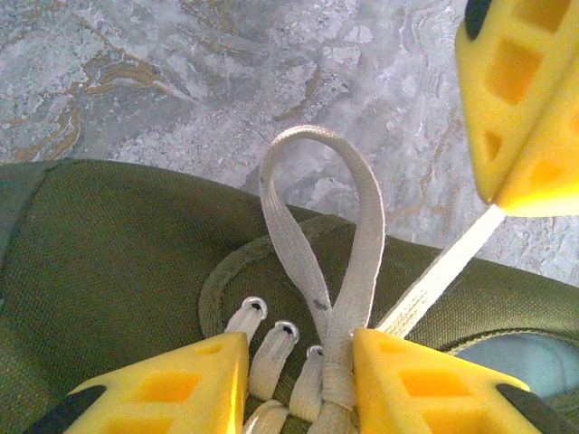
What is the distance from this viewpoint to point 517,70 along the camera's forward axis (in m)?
0.069

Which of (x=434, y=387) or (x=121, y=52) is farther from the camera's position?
(x=121, y=52)

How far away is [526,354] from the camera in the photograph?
113 millimetres

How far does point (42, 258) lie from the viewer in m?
0.098

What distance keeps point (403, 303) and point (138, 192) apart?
82 millimetres

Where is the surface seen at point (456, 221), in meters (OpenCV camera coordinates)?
(0.079, 0.002, 0.172)

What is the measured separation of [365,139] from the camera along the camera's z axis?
0.570 feet

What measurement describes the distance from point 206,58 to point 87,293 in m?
0.121

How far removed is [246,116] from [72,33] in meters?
0.086

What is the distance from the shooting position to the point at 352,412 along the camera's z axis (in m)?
0.082

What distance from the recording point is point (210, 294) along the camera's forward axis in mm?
101

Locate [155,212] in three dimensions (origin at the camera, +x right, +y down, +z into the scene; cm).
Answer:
(-4.2, -0.1, 10.6)

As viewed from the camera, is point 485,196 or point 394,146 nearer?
point 485,196

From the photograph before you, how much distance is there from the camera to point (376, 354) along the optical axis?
74 mm

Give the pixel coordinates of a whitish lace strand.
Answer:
(439,271)

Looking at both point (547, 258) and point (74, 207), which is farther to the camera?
point (547, 258)

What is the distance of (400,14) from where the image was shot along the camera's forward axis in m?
0.199

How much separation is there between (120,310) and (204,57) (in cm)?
12.5
